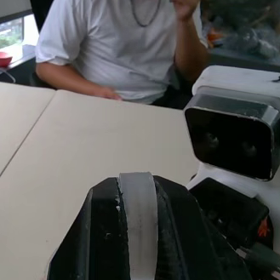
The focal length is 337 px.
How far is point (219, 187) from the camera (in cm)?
17.2
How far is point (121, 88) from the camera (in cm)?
105.3
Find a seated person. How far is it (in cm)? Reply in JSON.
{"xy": [126, 25], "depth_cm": 95.1}
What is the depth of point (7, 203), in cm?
39.8
